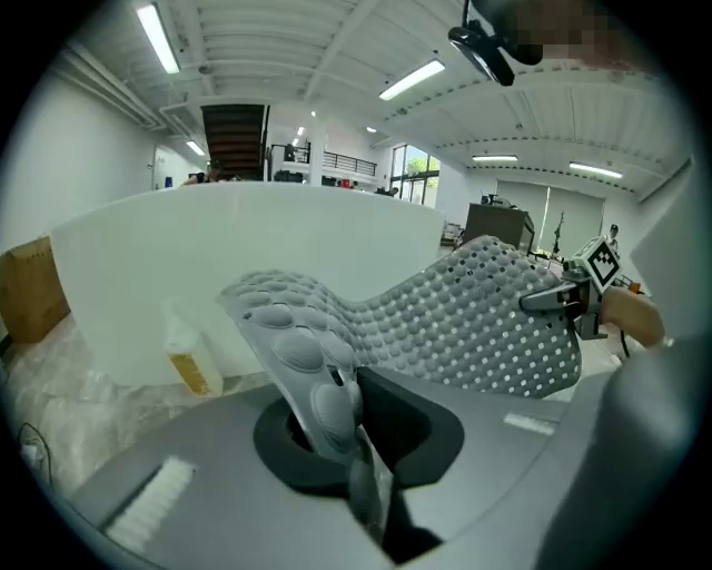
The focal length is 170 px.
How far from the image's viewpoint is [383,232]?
480 millimetres

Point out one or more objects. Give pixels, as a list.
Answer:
- bottle (190,360)

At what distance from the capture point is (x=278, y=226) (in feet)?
1.089

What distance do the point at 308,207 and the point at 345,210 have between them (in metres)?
0.091

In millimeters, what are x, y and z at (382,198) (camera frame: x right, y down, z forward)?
(69, -231, 424)

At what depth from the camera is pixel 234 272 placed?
33.0cm

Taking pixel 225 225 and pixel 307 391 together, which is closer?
pixel 307 391

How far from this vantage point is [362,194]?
1.284 feet

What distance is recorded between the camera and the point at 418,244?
1.918 feet

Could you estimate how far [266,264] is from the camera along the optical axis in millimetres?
359

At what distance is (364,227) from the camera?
43.9 cm

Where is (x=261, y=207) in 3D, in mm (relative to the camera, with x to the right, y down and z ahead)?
(-192, -155, 299)

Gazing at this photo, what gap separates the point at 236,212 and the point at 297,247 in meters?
0.152

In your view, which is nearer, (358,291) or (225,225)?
(225,225)

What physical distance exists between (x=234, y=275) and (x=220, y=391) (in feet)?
1.194

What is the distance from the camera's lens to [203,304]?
319 mm

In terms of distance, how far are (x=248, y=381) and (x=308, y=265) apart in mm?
410

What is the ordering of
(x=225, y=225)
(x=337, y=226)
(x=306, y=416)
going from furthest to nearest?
1. (x=337, y=226)
2. (x=225, y=225)
3. (x=306, y=416)
